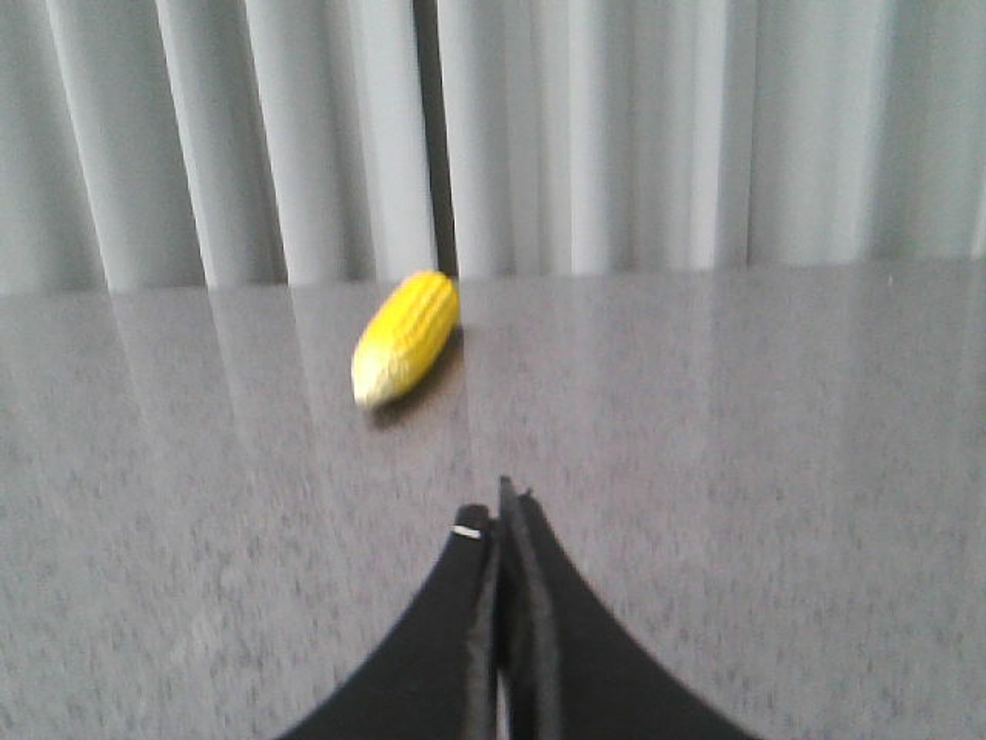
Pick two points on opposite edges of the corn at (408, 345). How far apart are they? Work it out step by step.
Physical size ≈ 4.7 cm
Endpoints: (373, 320), (433, 363)
Apparent size = √((433 − 373)² + (363 − 320)²) = 74 px
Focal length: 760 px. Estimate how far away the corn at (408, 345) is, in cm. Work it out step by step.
Depth = focal length × physical size / apparent size = 760 × 4.7 / 74 = 48.3 cm
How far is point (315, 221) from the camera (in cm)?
75.5
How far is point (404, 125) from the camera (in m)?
0.71
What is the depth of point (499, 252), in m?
0.76
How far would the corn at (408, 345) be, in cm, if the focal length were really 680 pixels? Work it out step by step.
Depth = focal length × physical size / apparent size = 680 × 4.7 / 74 = 43.2 cm
